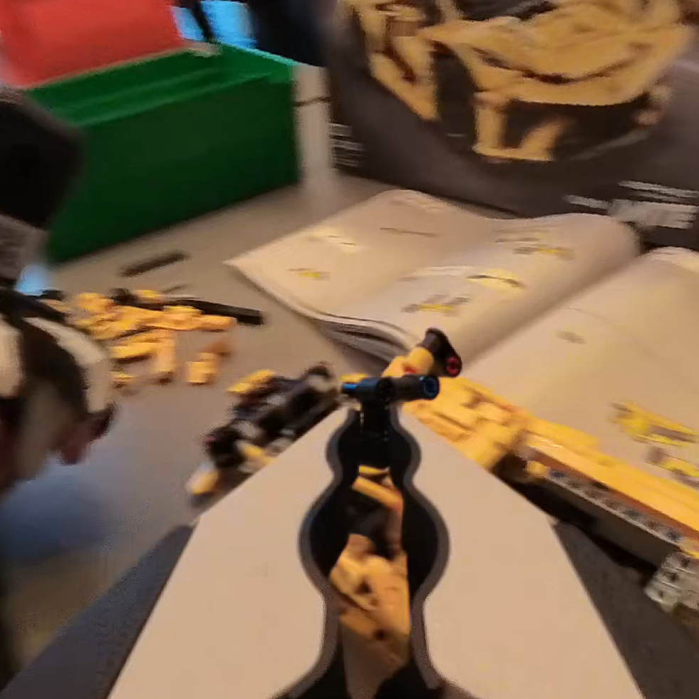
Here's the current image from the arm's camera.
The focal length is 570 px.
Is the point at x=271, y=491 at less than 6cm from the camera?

No.

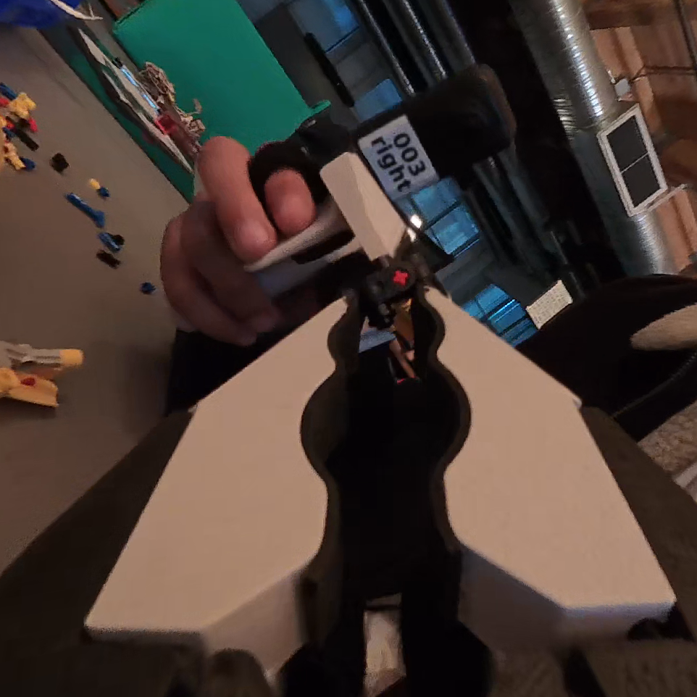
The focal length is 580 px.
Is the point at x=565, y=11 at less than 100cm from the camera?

No.

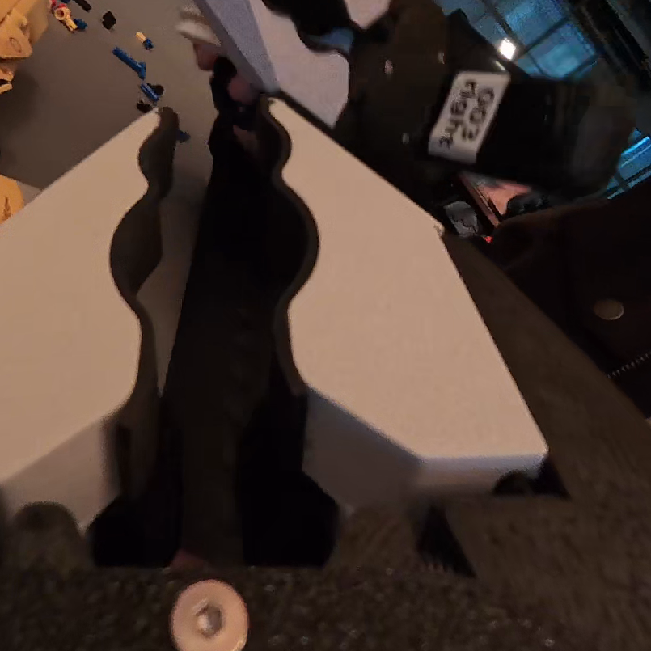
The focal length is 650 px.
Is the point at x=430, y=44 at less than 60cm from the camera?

Yes.

